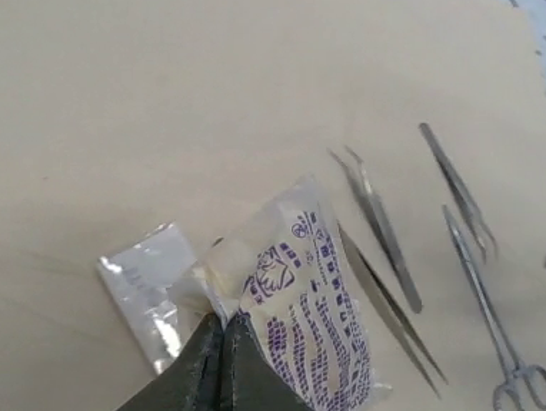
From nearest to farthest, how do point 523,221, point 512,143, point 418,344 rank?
1. point 418,344
2. point 523,221
3. point 512,143

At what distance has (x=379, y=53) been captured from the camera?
443 mm

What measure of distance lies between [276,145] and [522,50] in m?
0.39

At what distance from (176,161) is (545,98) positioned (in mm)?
453

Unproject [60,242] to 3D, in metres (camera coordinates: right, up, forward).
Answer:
(-0.094, -0.016, 0.242)

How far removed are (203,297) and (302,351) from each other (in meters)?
0.04

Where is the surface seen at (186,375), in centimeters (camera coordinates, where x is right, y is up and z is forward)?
(-1.5, -3.0, 9.8)

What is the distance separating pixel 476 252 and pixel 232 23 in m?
0.24

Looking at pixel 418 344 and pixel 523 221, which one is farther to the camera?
pixel 523 221

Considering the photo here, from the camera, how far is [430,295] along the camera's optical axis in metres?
0.37

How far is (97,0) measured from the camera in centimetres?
30.7

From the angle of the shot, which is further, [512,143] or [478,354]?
[512,143]

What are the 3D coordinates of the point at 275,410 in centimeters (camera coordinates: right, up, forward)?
(0.0, -3.1, 8.3)

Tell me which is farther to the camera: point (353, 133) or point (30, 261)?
point (353, 133)

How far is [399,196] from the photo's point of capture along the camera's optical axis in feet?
1.27

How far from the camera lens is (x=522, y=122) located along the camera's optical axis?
21.12 inches

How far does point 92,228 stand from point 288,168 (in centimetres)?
12.9

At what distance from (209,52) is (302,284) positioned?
0.687 feet

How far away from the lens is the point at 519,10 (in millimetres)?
633

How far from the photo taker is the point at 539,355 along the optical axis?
0.41 m

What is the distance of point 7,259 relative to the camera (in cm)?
22.7

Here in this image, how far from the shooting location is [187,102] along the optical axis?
0.32 meters

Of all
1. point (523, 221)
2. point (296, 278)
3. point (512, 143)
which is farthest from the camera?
point (512, 143)
